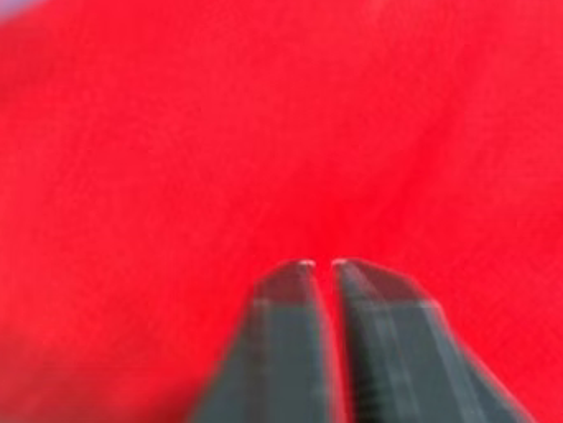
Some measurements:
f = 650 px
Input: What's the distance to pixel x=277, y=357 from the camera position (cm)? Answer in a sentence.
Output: From where the picture was taken, pixel x=277, y=357 is about 7 cm away.
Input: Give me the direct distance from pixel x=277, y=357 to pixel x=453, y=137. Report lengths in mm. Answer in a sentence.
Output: The distance from pixel x=277, y=357 to pixel x=453, y=137 is 120 mm.
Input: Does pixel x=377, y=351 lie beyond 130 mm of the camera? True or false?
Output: false
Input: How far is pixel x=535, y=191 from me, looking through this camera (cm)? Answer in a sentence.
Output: The estimated depth of pixel x=535, y=191 from the camera is 16 cm.
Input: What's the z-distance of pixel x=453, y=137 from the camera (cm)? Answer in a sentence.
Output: Pixel x=453, y=137 sits 17 cm from the camera.
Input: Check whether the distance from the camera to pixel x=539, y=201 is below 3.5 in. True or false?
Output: false
